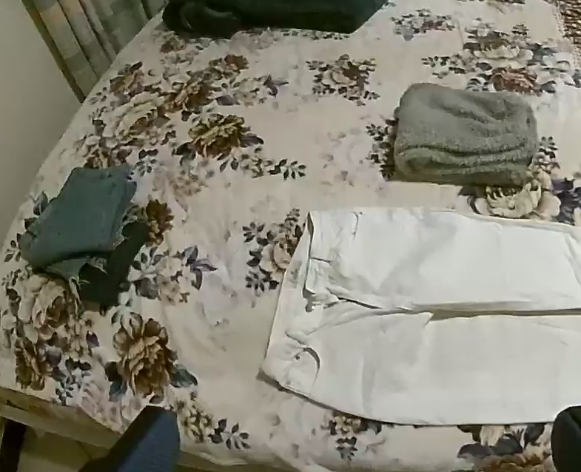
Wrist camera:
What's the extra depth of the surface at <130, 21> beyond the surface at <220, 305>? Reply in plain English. The surface at <130, 21> is 96.2 cm farther back.
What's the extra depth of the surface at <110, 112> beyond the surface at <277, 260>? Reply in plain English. The surface at <110, 112> is 43.7 cm farther back.
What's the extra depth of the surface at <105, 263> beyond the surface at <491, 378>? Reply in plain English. The surface at <105, 263> is 25.3 cm farther back.
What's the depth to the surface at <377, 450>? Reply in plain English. The camera is 65.7 cm from the surface at <377, 450>.
